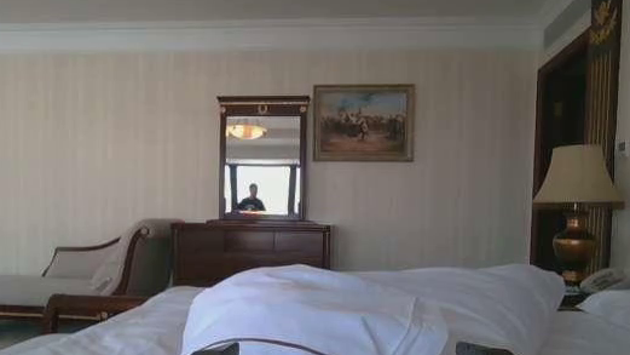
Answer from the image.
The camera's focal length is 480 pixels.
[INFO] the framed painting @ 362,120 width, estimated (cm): 77.1
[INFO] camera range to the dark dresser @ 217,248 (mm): 3468
